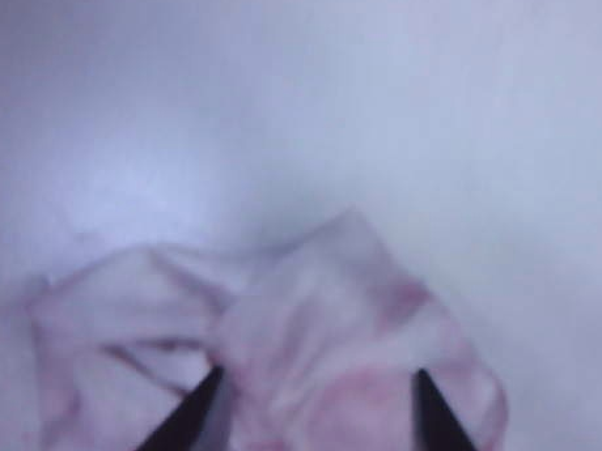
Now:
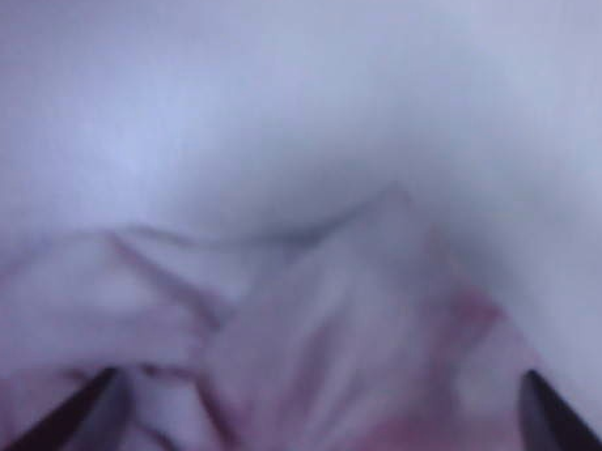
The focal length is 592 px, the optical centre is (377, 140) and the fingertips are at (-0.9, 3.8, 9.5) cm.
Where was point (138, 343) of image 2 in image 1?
[168, 323]
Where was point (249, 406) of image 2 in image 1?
[249, 369]
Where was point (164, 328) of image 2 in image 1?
[186, 313]
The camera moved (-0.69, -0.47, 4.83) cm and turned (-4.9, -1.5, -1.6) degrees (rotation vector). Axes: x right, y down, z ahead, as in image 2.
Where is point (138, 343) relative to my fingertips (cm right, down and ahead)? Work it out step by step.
Match in image 1: (168, 323)
Lens distortion: small
Corrected for the turn = (168, 323) rotated by (4.9, 1.5, 1.6) degrees = (185, 262)
Parallax in y = 262 - 343 = -81 px
Pixels from centre = 262 - 140 = 122 px
Depth = (focal length · move down - pixels from centre · move ahead) / parallax = (592 · (-0.47) - 122 · 4.83) / (-81) = (-278.24 - 589.26) / (-81) = -867.5 / (-81) = 10.7 cm
Right of the camera = (x - centre x) · depth / focal length = (138 - 377) · 10.7 / 592 = -4.3 cm
Down from the camera = (y - centre y) · depth / focal length = (343 - 140) · 10.7 / 592 = 3.7 cm
From the fingertips = (right, down, depth) - fingertips = (-4.3, 3.7, 10.7) - (-0.9, 3.8, 9.5) = (-3.4, -0.1, 1.2) cm
If I closed now, would that point be between the fingertips? maybe
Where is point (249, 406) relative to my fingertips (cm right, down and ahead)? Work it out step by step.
Match in image 1: (249, 369)
Lens distortion: small
Corrected for the turn = (249, 369) rotated by (4.9, 1.5, 1.6) degrees = (263, 308)
Parallax in y = 308 - 406 = -98 px
Pixels from centre = 308 - 140 = 168 px
Depth = (focal length · move down - pixels from centre · move ahead) / parallax = (592 · (-0.47) - 168 · 4.83) / (-98) = (-278.24 - 811.44) / (-98) = -1089.68 / (-98) = 11.1 cm
Right of the camera = (x - centre x) · depth / focal length = (249 - 377) · 11.1 / 592 = -2.4 cm
Down from the camera = (y - centre y) · depth / focal length = (406 - 140) · 11.1 / 592 = 5.0 cm
From the fingertips = (right, down, depth) - fingertips = (-2.4, 5.0, 11.1) - (-0.9, 3.8, 9.5) = (-1.5, 1.2, 1.6) cm
If I closed now, would that point be between the fingertips? no
